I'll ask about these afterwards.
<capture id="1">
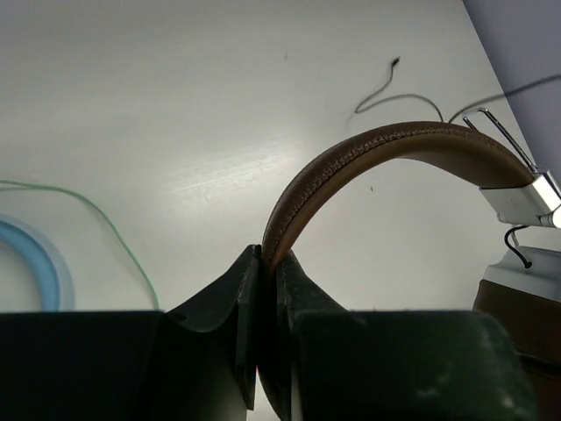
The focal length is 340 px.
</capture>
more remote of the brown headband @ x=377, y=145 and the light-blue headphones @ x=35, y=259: The light-blue headphones.
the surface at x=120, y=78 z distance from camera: 44.5 cm.
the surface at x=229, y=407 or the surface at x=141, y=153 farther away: The surface at x=141, y=153.
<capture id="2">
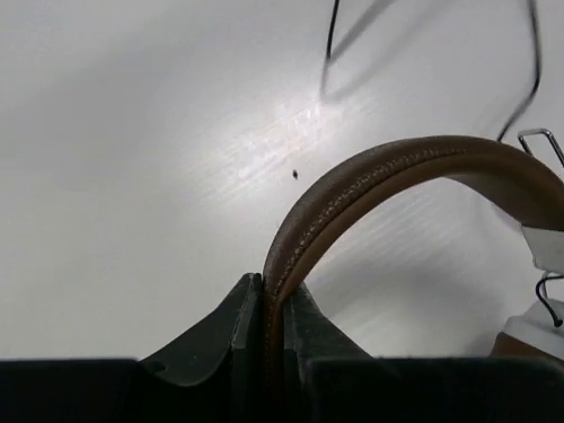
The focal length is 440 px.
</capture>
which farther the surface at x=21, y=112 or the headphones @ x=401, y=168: The surface at x=21, y=112.
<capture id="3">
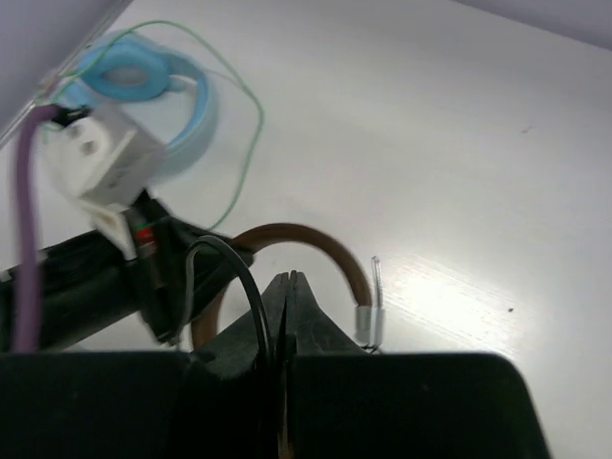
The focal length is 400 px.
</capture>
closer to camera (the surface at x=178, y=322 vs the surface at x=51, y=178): The surface at x=178, y=322.
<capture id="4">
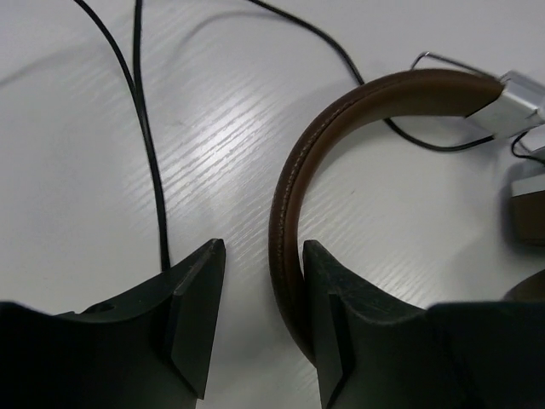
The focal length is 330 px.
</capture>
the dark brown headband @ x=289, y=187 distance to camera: 13.0 cm.
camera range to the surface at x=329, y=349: 8.0 cm.
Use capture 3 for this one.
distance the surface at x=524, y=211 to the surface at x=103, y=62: 56.2 cm.
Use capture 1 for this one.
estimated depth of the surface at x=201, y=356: 4.9 cm.
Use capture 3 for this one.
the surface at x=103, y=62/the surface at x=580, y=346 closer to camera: The surface at x=580, y=346.
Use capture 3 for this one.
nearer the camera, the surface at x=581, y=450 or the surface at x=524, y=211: The surface at x=581, y=450.
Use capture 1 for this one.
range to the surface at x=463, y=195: 60.8 cm.
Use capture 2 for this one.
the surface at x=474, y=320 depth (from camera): 26.0 cm.
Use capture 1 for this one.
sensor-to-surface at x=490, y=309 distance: 17.9 cm.
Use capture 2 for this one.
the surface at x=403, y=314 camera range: 25.9 cm.
